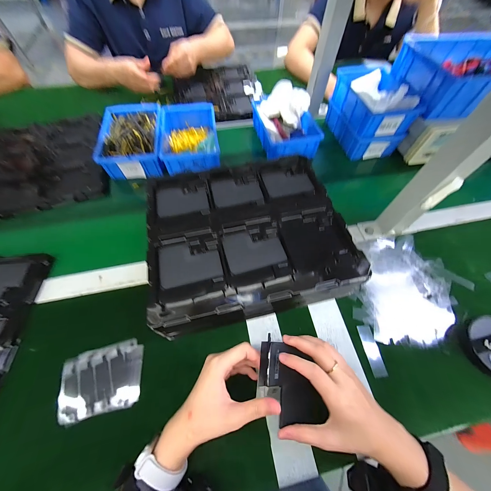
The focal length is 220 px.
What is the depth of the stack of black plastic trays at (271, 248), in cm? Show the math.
Opposite edges: (146, 318), (369, 263)
Actual size ~ 42.1 cm
Size in the image = sqrt((369 - 146)**2 + (318 - 263)**2) = 230 px
Distance = focal length * actual size / size in the image = 220 * 42.1 / 230 = 40.3 cm
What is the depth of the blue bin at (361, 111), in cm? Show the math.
Opposite edges: (327, 110), (423, 110)
Actual size ~ 24.6 cm
Size in the image = 423 - 327 = 96 px
Distance = focal length * actual size / size in the image = 220 * 24.6 / 96 = 56.4 cm
